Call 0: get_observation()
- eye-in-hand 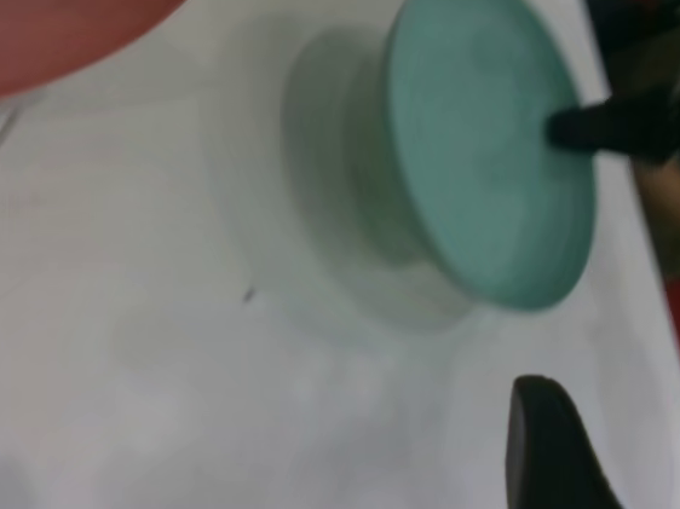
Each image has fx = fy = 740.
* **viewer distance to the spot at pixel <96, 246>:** 31.8 centimeters
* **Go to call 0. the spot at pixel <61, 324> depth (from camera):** 29.9 centimeters
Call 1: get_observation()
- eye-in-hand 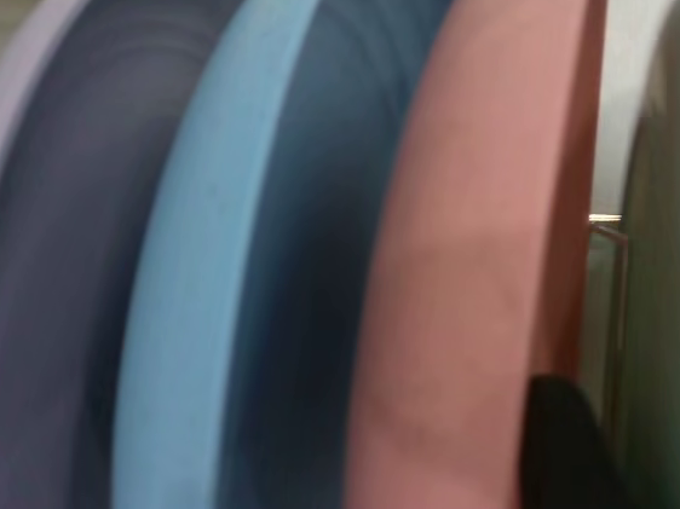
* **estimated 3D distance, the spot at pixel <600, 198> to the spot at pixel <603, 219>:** 0.8 centimeters
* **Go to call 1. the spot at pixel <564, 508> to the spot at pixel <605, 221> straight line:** 20.7 centimeters
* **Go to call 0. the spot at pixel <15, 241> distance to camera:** 29.5 centimeters
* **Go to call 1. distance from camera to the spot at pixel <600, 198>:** 27.5 centimeters
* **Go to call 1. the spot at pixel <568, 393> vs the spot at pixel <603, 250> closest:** The spot at pixel <568, 393>
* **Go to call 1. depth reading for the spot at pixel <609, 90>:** 27.6 centimeters
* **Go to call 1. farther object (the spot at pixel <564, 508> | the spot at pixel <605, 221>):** The spot at pixel <605, 221>
